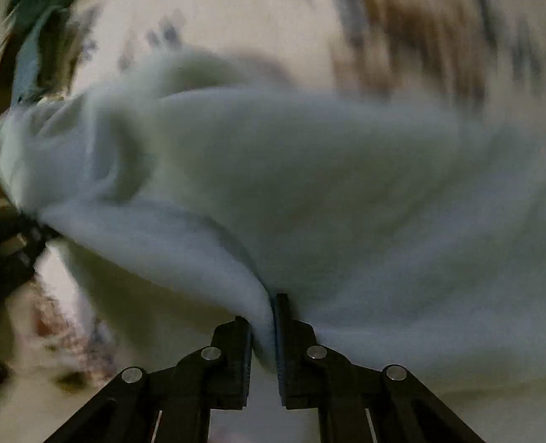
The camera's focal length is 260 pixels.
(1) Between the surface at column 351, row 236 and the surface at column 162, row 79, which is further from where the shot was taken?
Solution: surface at column 162, row 79
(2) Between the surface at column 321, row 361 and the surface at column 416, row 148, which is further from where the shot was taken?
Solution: surface at column 416, row 148
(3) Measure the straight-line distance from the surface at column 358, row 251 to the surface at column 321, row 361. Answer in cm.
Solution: 5.4
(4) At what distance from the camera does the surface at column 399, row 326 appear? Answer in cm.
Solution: 9.8
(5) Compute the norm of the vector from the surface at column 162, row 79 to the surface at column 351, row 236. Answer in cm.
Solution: 14.5
